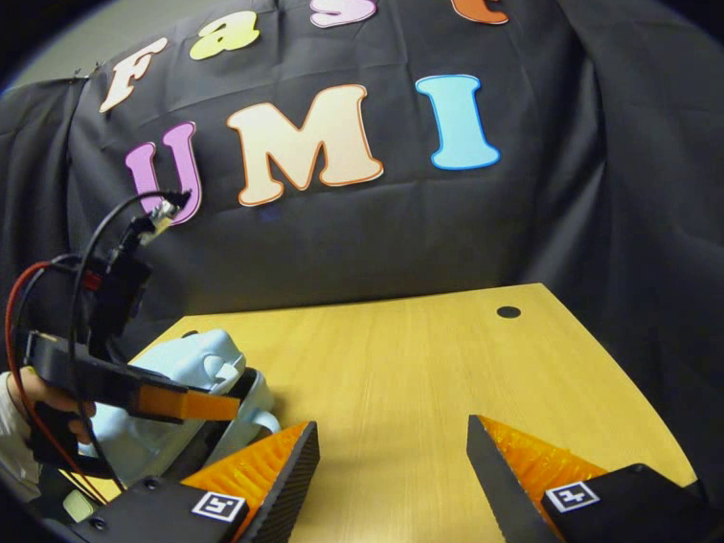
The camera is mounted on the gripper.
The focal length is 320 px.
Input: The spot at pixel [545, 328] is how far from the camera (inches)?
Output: The range from the camera to the spot at pixel [545, 328] is 21.3 in.
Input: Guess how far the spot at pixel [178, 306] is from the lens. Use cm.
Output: Along the camera's viewing axis, the spot at pixel [178, 306] is 85.0 cm out.
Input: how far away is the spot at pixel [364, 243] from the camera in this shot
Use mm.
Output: The spot at pixel [364, 243] lies at roughly 743 mm from the camera.
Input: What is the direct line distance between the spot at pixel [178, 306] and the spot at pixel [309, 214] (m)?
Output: The spot at pixel [178, 306] and the spot at pixel [309, 214] sit about 0.555 m from each other.
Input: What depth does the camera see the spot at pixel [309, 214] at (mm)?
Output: The range from the camera to the spot at pixel [309, 214] is 726 mm.
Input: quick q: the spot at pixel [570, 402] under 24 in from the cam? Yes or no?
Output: yes
